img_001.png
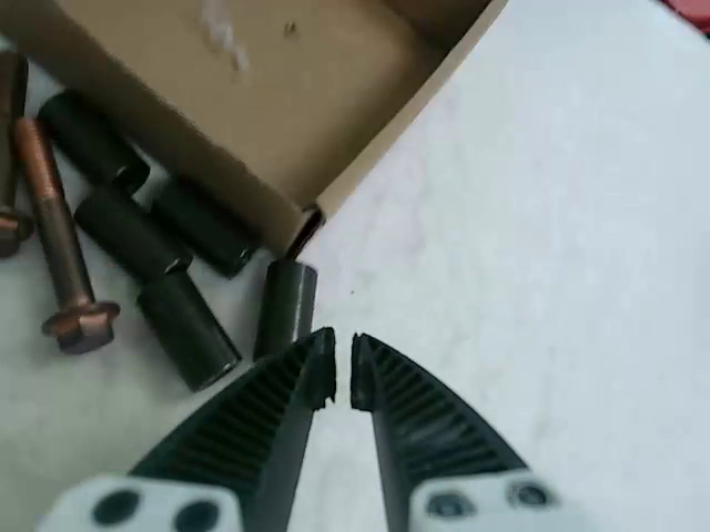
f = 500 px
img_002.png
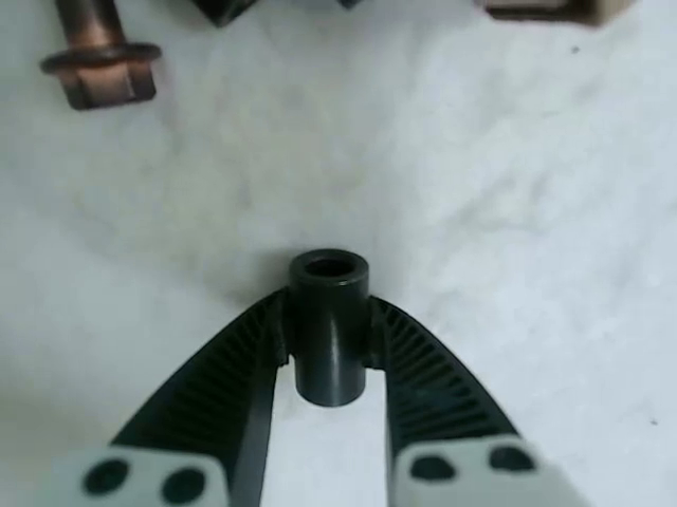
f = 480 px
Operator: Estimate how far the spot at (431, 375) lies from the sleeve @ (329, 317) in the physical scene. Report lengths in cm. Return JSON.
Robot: {"answer_cm": 3.1}
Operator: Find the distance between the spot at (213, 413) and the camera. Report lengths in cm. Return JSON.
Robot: {"answer_cm": 9.2}
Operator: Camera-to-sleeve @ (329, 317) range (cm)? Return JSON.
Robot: {"answer_cm": 12.1}
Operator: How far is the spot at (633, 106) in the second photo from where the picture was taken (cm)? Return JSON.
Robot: {"answer_cm": 11.5}
